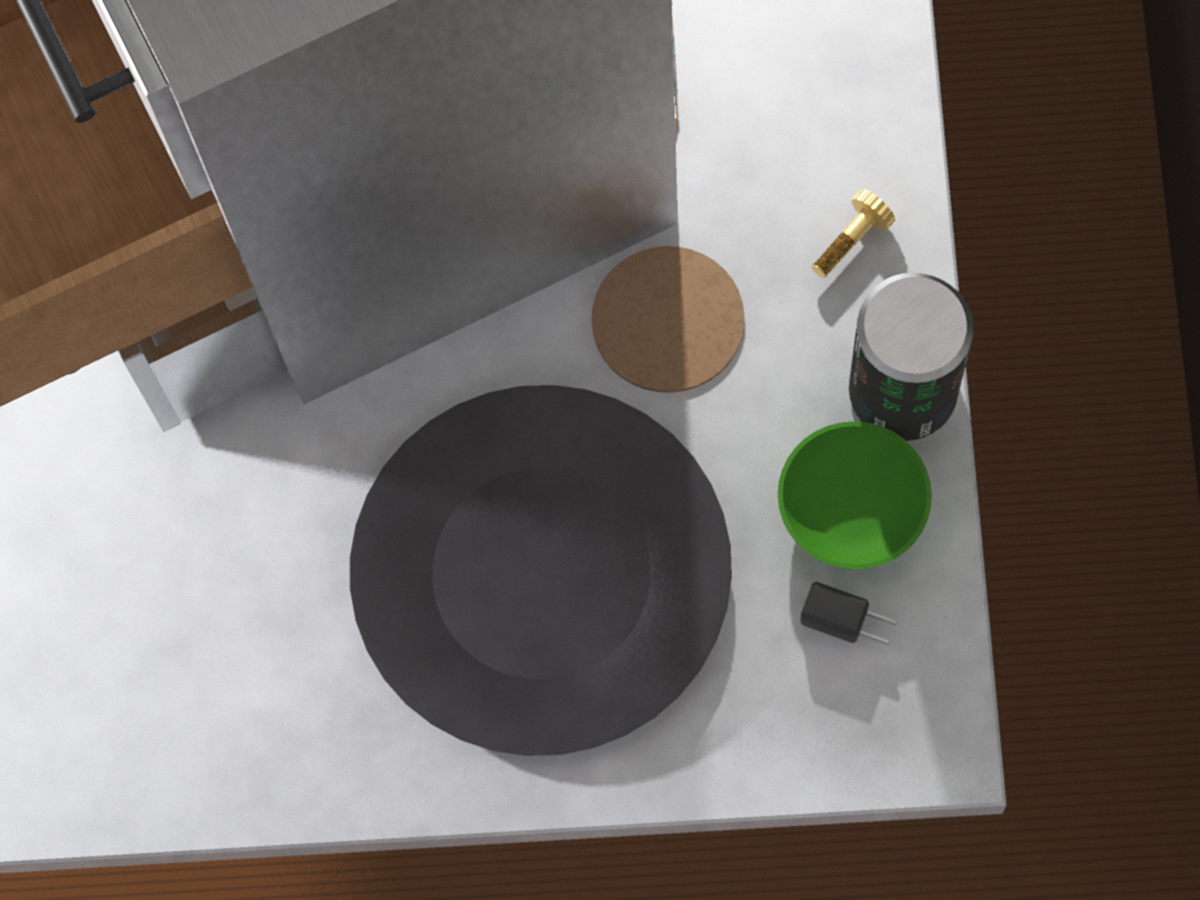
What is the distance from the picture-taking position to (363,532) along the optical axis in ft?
6.10

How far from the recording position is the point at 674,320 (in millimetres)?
1903

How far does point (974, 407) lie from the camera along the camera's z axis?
272.5cm

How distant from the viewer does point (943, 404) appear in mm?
1827

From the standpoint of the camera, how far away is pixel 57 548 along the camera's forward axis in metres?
1.88

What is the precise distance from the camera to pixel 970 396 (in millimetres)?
2728

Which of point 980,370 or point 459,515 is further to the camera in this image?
point 980,370

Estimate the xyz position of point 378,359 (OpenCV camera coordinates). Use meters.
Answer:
(-0.134, -0.055, 1.890)

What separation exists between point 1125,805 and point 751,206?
895mm

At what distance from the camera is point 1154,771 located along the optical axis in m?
2.63

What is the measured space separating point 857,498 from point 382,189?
14.89 inches

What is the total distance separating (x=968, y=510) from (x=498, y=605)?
286 mm

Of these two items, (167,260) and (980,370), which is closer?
(167,260)

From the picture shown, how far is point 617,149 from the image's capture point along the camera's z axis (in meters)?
1.77

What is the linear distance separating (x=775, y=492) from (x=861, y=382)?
3.81 inches

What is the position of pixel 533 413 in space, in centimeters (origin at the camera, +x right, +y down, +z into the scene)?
(-4.0, -2.2, 187.9)

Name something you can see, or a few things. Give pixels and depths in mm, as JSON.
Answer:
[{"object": "coaster", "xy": [668, 319], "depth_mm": 1903}, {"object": "can", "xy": [910, 354], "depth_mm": 1767}]
